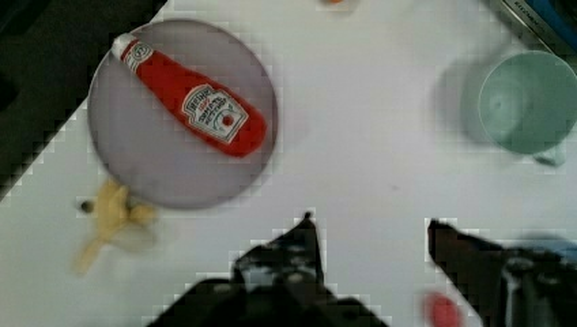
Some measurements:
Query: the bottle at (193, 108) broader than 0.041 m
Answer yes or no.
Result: Yes
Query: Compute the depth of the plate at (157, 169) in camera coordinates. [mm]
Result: 529 mm
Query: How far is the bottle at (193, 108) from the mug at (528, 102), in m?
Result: 0.409 m
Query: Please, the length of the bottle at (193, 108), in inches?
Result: 8.7 in
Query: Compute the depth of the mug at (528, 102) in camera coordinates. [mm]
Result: 525 mm
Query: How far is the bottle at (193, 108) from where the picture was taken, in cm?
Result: 48.2 cm
